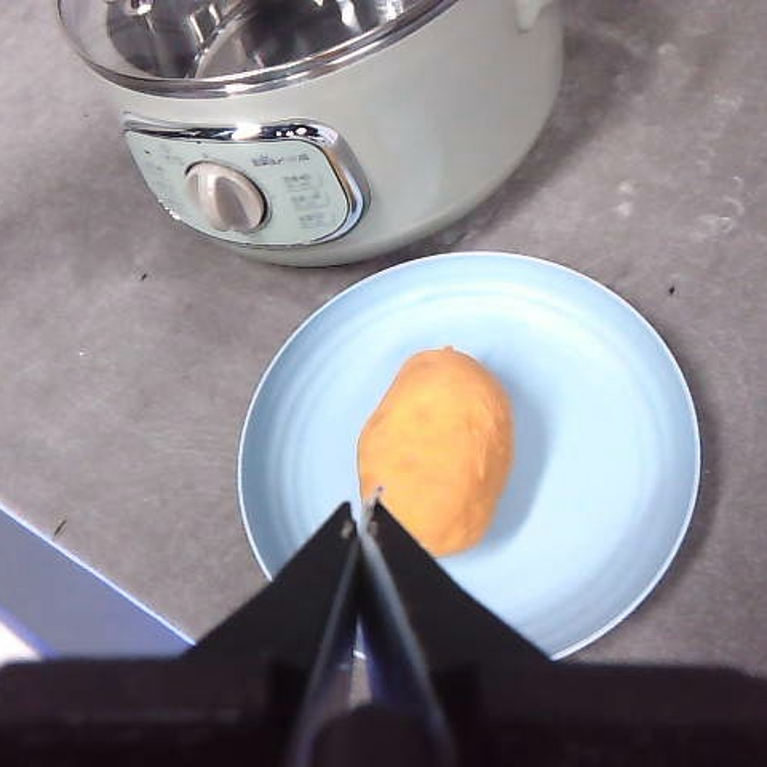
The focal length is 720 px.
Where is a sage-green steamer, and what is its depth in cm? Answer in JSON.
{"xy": [445, 146], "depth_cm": 33.8}
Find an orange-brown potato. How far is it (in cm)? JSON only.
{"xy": [438, 446], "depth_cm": 28.7}
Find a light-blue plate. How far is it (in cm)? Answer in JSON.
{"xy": [606, 401], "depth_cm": 32.9}
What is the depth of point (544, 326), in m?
0.354
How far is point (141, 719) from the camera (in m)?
0.053
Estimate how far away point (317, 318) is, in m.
0.374
